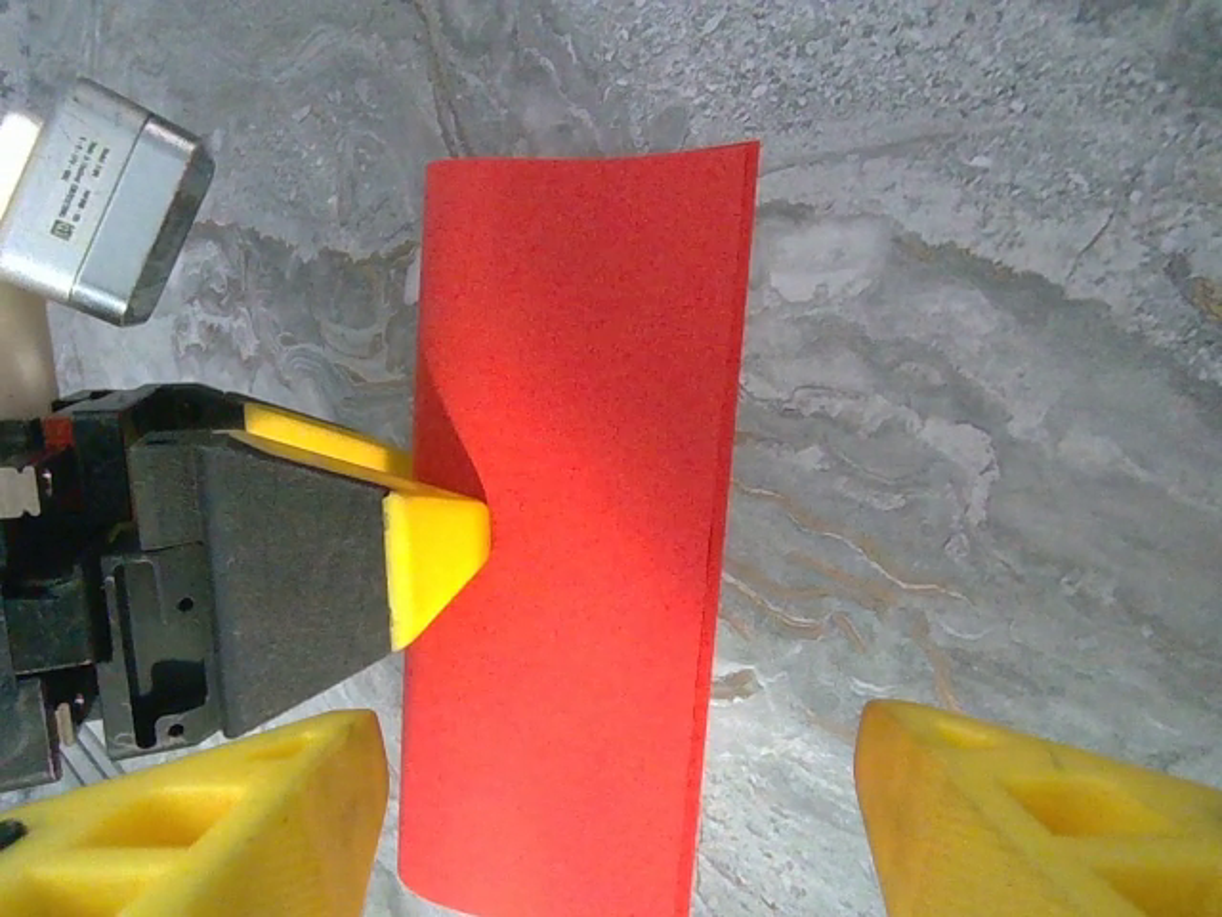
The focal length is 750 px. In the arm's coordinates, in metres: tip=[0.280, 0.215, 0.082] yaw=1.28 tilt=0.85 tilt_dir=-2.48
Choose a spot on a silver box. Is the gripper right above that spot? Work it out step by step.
Silver box: pixel (96, 188)
Spot straight below the gripper: (858, 643)
Offset right in the image: about -0.108 m
Offset up in the image: about 0.091 m
Image right, in the arm's axes = (cos(yaw), sin(yaw)) = (cos(1.28), sin(1.28)) = (0.287, 0.958)
Image up, in the arm's axes = (-sin(yaw), cos(yaw)) = (-0.958, 0.287)
Move = offset right * image right + offset up * image up = -0.108 * (0.287, 0.958) + 0.091 * (-0.958, 0.287) = (-0.118, -0.077) m
New position = tip + move = (0.280, 0.215) + (-0.118, -0.077) = (0.162, 0.138) m
Distance to move = sqrt((-0.118)^2 + (-0.077)^2) = 0.141 m
Lined up (within 0.02 m)? 0.141 >= 0.02, so no
